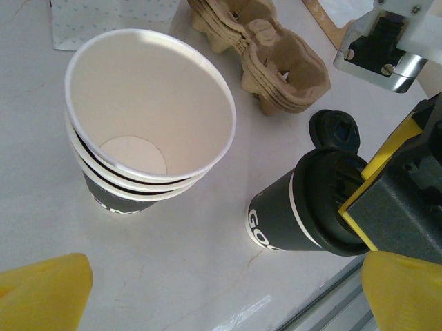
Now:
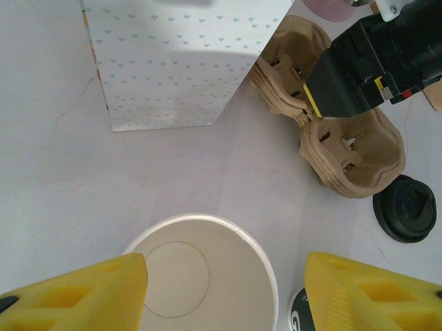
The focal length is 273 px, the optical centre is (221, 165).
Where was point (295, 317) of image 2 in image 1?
[252, 214]
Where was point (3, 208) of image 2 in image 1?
out of view
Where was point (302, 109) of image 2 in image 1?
[240, 34]
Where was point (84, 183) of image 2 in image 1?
[24, 93]
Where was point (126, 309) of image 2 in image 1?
on the gripper
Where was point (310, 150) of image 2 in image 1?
[251, 68]
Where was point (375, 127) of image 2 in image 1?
[303, 57]
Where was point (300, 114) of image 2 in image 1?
[240, 39]
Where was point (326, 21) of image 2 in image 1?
out of view
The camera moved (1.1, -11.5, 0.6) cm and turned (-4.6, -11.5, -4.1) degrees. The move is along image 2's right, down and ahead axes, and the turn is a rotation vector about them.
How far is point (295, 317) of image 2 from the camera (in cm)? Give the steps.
In image 1: (252, 214)
Lens distortion: small
Corrected for the turn = (252, 214) rotated by (4.6, 11.5, 4.1) degrees = (306, 197)
Parallax in y = 197 - 317 = -120 px
Pixels from centre = 197 - 165 = 32 px
Depth = (focal length * move down - pixels from centre * move ahead) / parallax = (273 * (-11.5) - 32 * 0.6) / (-120) = (-3139.5 - 19.2) / (-120) = -3158.7 / (-120) = 26.3 cm
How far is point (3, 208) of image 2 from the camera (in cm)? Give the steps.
In image 1: out of view, so can't triangulate
Estimated depth ≈ 24.1 cm
